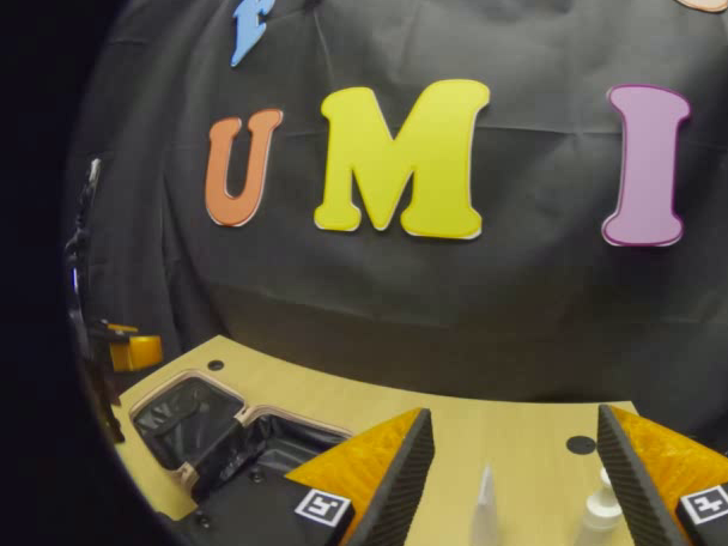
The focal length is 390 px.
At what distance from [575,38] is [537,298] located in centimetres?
58.6

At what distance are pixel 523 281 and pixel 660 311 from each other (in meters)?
0.28

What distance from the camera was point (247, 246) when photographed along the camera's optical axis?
943 mm

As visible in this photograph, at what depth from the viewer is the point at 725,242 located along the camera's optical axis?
1.650 ft

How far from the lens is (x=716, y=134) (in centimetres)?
46.4

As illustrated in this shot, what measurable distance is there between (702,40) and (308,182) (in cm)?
88.9

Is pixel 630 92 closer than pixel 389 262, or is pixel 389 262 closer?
pixel 630 92

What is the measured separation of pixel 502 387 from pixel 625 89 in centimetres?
72.6

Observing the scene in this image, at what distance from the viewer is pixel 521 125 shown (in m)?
0.63

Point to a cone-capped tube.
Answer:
(484, 515)

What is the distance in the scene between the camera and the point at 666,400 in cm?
61.0

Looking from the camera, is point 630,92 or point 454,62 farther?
point 454,62

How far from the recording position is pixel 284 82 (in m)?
0.82

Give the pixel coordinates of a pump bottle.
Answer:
(596,522)

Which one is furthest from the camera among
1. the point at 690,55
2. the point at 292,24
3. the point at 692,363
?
the point at 292,24

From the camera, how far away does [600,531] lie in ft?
0.96

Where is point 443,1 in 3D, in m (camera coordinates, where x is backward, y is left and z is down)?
(-0.635, -0.098, -0.639)

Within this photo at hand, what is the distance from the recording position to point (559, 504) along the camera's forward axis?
17.06 inches

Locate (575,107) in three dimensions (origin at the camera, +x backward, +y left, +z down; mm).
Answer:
(-575, -352, -348)
